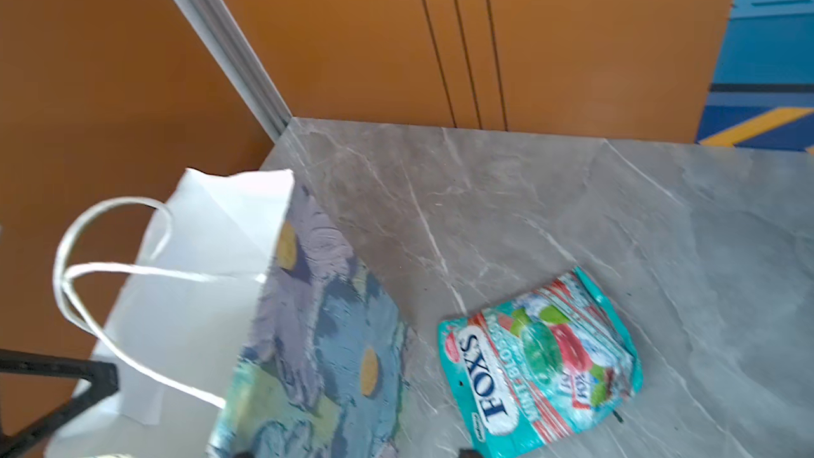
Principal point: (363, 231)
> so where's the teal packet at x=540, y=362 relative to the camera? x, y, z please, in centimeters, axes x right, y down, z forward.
(16.8, 11.3, 38.5)
